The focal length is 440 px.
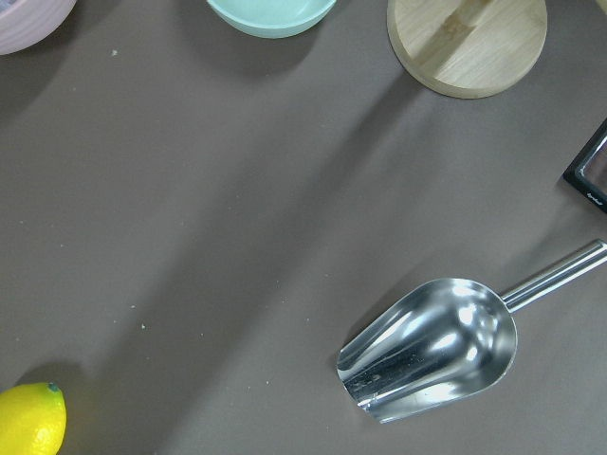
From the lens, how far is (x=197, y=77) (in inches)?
15.68

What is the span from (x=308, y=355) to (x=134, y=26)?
33.7 cm

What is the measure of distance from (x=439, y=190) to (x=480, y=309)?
110 mm

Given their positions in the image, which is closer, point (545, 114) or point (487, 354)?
point (487, 354)

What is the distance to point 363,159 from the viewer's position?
15.64 inches

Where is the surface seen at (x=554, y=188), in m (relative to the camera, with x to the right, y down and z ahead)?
(0.229, -0.035, 0.401)

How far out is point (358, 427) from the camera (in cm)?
37.8

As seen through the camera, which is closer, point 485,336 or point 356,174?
point 485,336

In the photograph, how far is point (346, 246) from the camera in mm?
390

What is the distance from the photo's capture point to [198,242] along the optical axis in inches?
15.20

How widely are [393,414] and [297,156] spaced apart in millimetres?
237

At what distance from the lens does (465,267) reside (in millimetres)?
393

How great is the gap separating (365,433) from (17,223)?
35.3 centimetres

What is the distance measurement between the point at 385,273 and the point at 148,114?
256mm

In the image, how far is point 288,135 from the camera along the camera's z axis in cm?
39.7

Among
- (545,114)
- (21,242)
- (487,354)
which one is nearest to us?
(487,354)

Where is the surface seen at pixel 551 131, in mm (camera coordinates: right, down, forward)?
(229, -88, 406)

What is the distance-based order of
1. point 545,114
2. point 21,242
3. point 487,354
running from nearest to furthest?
point 487,354 → point 21,242 → point 545,114

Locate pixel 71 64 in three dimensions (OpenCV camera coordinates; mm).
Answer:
(-211, -146, 395)

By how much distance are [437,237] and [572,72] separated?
20.5 cm

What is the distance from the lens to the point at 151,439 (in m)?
0.371

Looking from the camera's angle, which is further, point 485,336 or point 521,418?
point 521,418

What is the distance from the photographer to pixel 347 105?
40.1cm
